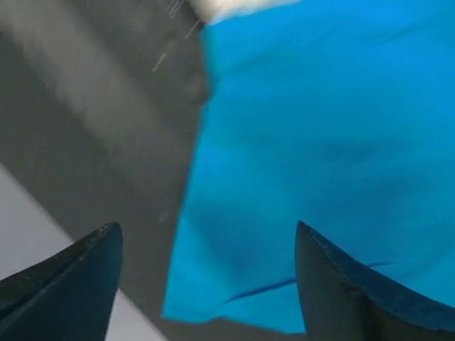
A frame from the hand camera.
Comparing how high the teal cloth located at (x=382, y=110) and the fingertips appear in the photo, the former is higher.
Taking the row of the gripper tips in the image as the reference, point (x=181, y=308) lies below it.
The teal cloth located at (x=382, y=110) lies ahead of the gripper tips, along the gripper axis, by 0.034m.
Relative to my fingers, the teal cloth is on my right.
